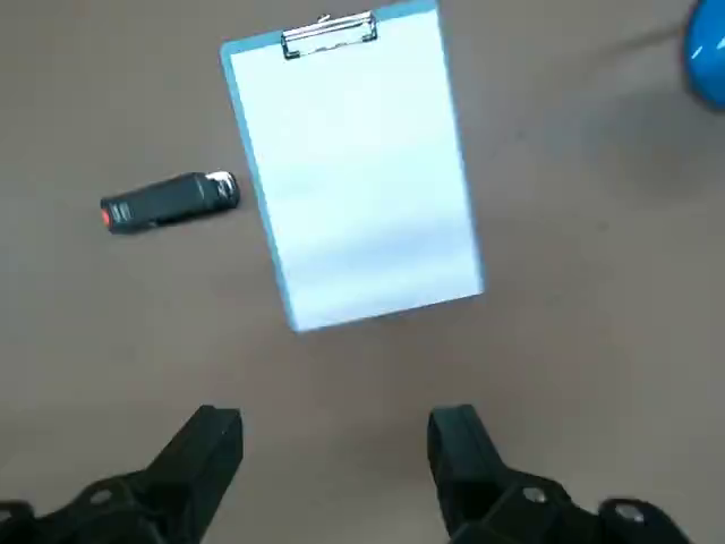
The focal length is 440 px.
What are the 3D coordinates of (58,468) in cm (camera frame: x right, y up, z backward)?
(-37.4, -23.4, -52.8)

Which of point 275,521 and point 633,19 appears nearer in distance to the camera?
point 633,19

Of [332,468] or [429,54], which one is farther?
[332,468]

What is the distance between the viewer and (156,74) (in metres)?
0.441

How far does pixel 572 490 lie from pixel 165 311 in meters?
0.543

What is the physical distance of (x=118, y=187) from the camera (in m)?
0.463

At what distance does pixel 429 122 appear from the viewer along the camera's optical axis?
45.3 cm

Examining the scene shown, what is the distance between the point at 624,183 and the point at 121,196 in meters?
0.515

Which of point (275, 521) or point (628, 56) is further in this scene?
point (275, 521)

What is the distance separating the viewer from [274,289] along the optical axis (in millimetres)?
489

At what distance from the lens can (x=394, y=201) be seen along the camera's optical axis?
0.469 metres

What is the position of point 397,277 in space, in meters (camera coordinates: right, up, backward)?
(0.034, 0.000, -0.487)

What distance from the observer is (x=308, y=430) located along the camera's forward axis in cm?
52.5

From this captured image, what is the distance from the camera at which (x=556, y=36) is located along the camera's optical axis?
441 millimetres

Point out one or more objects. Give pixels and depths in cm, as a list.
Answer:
- paper (351, 166): 46.0 cm

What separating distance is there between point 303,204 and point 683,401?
0.511 m

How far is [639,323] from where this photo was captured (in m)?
0.506

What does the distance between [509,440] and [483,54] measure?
43.8 cm
